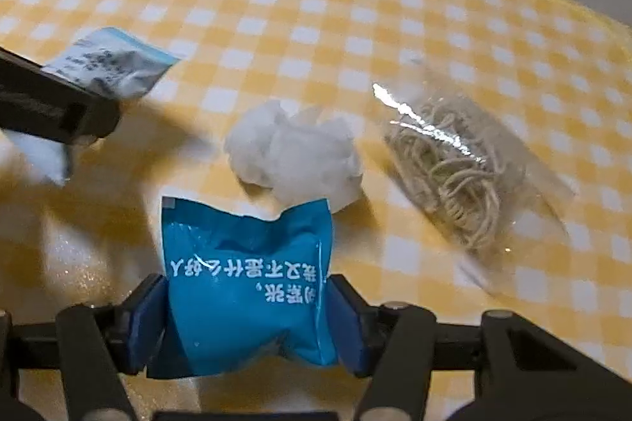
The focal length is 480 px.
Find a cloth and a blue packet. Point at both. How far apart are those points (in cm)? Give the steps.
Cloth: at (290, 7), depth ≈ 34.7 cm
Blue packet: at (244, 278), depth ≈ 13.0 cm
Difference in the image plane ≈ 15.6 cm
Depth difference = 34.7 - 13.0 = 21.7 cm
Distance = √(difference in the image plane² + depth difference²) = √(15.6² + 21.7²) = 26.7 cm
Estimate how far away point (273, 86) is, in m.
0.294
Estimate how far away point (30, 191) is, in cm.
23.9
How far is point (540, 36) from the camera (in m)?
0.350
